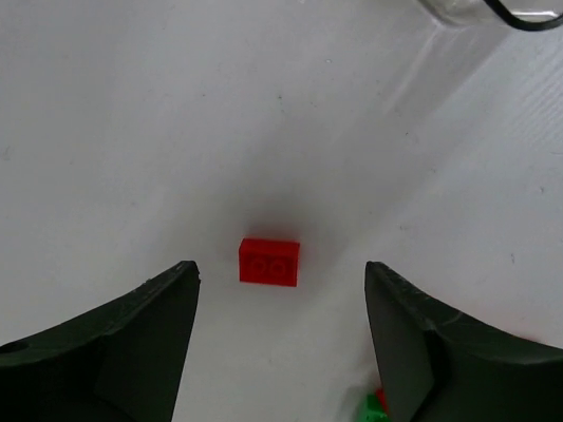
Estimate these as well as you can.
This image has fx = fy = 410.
- estimated depth of the small red lego at (270, 260): 165 millimeters
- estimated depth of the spot at pixel (411, 291): 108 millimeters
- estimated depth of the spot at pixel (344, 332): 186 millimeters
- estimated depth of the spot at pixel (18, 88): 159 millimeters
- estimated depth of the spot at pixel (538, 7): 125 millimeters
- estimated depth of the spot at pixel (368, 219): 162 millimeters
- depth of the spot at pixel (375, 23): 133 millimeters
